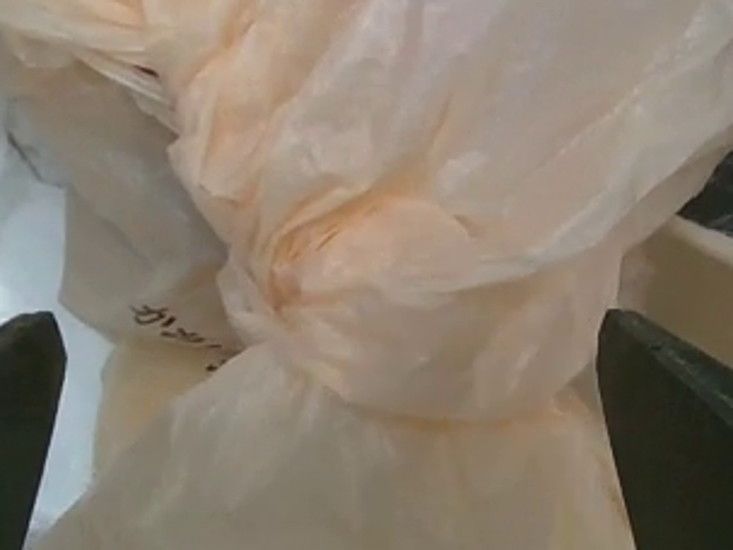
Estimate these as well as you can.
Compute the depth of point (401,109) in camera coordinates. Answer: Approximately 14.0 cm.
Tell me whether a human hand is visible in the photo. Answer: No, none is visible.
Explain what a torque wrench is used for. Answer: A torque wrench is used to tighten a bolt or nut to a specific torque.
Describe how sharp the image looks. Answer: The image is rather soft, with fine details slightly blurred.
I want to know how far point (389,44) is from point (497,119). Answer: Approximately 2.0 cm.
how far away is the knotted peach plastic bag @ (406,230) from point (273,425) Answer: Approximately 3.7 cm.
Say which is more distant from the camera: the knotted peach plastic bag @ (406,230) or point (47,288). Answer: Point (47,288).
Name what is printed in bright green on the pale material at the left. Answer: The markings on the pale material at the left are dark, not bright green, and they are too unclear to read with confidence.
